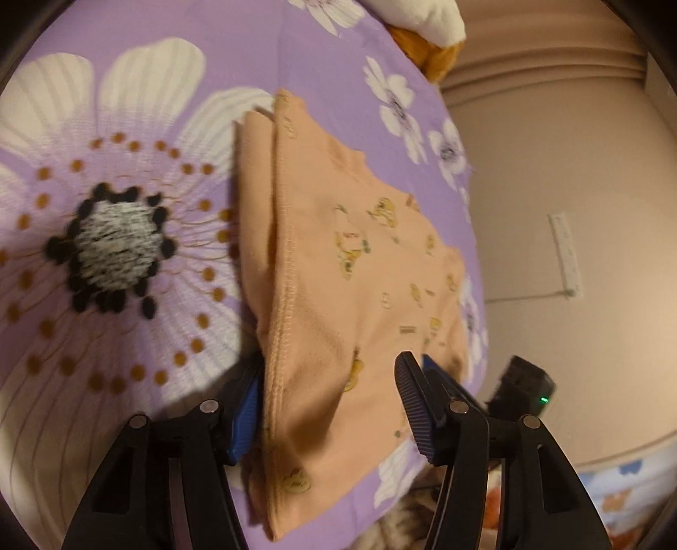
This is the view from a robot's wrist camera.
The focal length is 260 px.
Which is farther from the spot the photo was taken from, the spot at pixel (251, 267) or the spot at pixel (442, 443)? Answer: The spot at pixel (251, 267).
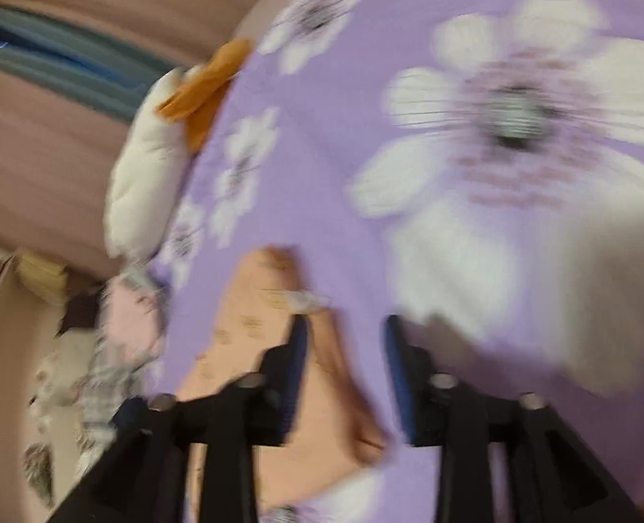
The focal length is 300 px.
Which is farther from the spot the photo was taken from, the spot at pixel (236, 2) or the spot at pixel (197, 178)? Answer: The spot at pixel (236, 2).
